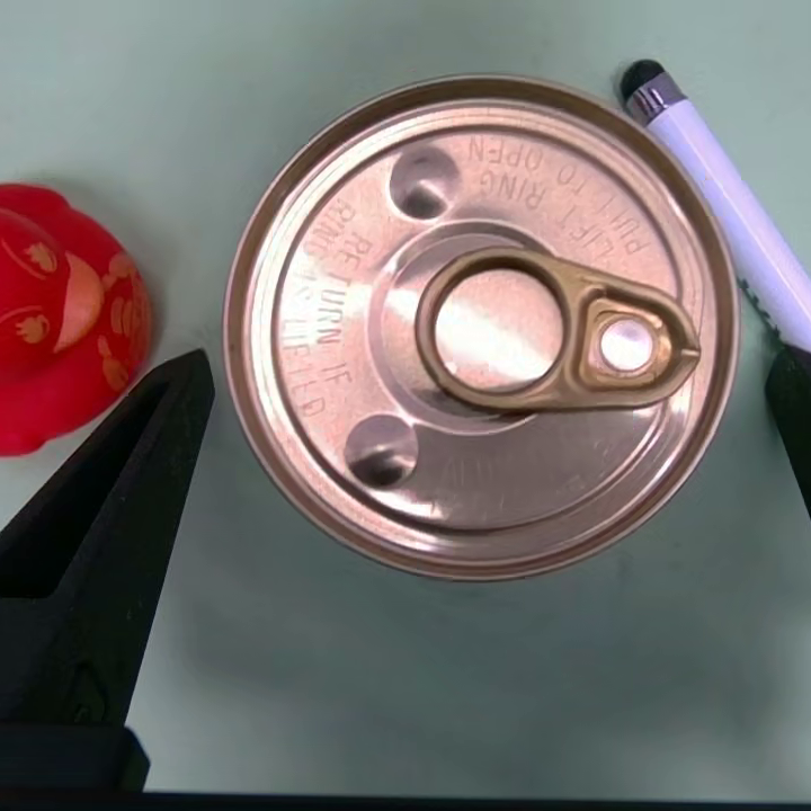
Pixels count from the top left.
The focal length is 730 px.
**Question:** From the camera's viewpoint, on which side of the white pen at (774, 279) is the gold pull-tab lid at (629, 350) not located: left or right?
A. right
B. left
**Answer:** A.

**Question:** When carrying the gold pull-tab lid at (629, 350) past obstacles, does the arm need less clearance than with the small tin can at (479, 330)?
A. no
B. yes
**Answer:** B.

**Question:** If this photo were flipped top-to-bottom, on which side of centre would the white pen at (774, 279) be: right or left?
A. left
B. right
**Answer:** B.

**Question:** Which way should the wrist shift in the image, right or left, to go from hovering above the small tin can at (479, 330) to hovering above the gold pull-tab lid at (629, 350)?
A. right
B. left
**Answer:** A.

